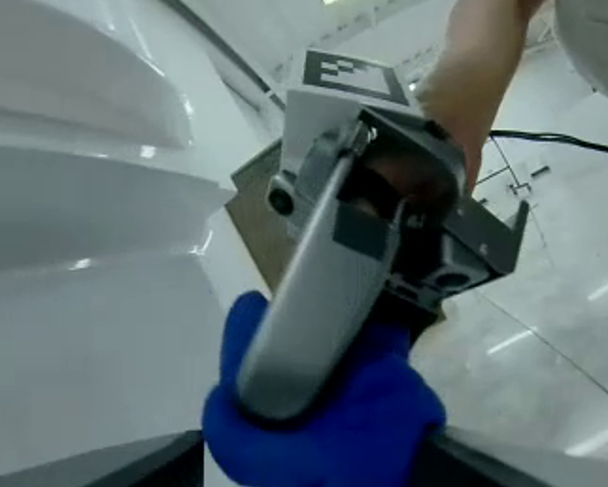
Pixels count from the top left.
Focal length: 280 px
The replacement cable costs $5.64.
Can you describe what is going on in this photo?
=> A grey and black device with a long rounded lever is seen up close, with something bright blue around its lower part. A person's bare arm reaches in behind it, and a black-and-white square marker sits on top. Glossy white surfaces fill the left side, and a pale, shiny floor is visible on the right.
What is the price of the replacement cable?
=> $5.64
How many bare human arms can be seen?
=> One arm
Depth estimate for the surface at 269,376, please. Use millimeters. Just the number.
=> 73
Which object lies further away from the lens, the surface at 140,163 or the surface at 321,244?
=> surface at 140,163
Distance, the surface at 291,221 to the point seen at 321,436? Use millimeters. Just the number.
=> 129
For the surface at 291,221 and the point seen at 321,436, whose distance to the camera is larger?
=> surface at 291,221
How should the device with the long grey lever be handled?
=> Hold it firmly by its solid body and keep fingers clear of its moving parts.
